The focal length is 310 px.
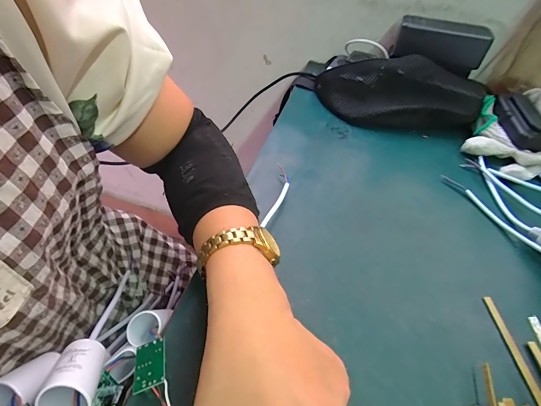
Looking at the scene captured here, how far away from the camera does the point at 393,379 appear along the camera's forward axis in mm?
226

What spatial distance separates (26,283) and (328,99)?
0.442m

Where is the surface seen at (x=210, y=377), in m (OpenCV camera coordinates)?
(-0.031, 0.091, 0.159)

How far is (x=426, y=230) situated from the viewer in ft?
1.074

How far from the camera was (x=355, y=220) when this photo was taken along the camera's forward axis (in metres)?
0.331

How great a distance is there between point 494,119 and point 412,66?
0.440ft

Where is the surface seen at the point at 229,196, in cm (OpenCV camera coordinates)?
(-3.3, -0.5, 24.4)

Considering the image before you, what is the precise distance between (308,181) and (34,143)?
0.860ft

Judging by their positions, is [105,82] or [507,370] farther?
[507,370]

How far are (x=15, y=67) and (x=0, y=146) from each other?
44 mm

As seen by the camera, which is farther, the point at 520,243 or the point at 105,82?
the point at 520,243

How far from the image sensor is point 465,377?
0.233m

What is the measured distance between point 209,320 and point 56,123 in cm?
15.6

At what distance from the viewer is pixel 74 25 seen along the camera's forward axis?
0.177 meters

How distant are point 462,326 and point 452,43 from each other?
1.267 feet

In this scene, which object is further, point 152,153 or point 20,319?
point 152,153

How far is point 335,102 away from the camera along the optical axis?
1.573 feet

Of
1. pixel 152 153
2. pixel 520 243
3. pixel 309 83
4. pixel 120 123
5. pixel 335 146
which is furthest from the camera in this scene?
pixel 309 83

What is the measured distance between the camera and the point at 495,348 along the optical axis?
0.251m

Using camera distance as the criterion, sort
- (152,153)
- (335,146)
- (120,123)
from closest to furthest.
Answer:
(120,123) → (152,153) → (335,146)

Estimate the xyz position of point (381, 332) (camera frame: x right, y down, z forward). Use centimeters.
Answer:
(9.0, 10.6, 24.9)

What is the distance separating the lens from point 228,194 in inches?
9.62

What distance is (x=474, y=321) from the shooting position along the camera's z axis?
0.873 ft
